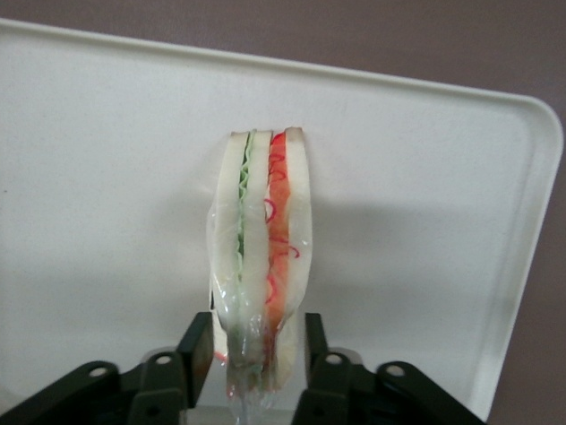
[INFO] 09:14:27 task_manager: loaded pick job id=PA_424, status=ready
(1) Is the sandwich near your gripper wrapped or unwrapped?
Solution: Wrapped in clear plastic
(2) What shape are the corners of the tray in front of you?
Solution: The visible corner of the tray is rounded.
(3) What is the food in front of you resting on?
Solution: A white tray
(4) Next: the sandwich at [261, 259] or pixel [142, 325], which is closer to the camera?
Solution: the sandwich at [261, 259]
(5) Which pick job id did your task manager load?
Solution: PA_424
